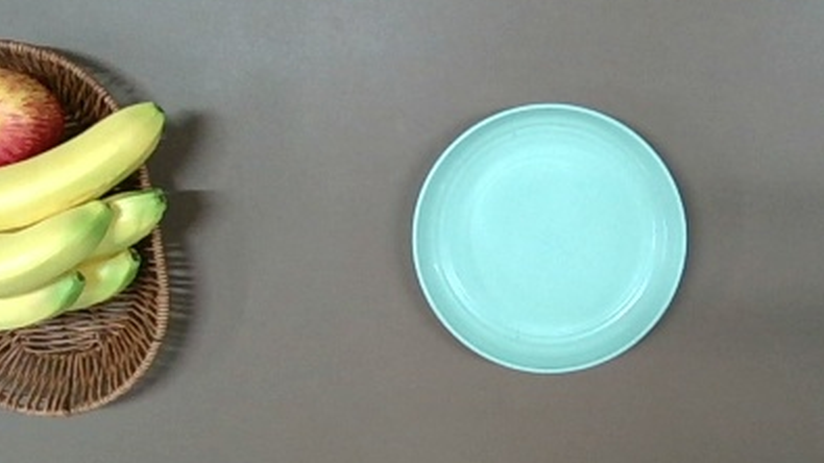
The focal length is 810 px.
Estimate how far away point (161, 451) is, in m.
0.65
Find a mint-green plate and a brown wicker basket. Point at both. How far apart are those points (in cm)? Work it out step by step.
Mint-green plate: at (549, 220), depth ≈ 60.7 cm
Brown wicker basket: at (67, 366), depth ≈ 62.9 cm
Difference across the image ≈ 39.3 cm
Depth difference = 62.9 - 60.7 = 2.2 cm
Straight-line distance = sqrt(difference across the image^2 + depth difference^2) = sqrt(39.3^2 + 2.2^2) = 39.4 cm
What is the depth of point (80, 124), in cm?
59.5
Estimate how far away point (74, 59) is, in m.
0.60
